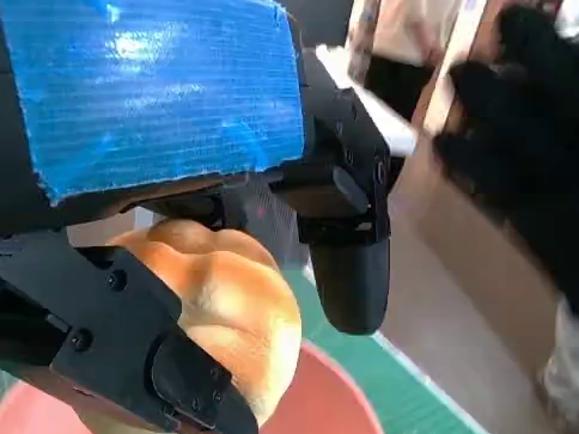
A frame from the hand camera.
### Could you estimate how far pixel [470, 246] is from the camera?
238 cm

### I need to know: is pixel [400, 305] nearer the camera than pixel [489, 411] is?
No

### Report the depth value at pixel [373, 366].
43 cm

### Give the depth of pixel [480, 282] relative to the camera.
206 cm

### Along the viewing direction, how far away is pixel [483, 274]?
213 cm

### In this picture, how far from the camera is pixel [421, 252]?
223 cm

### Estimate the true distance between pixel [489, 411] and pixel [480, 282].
78 cm

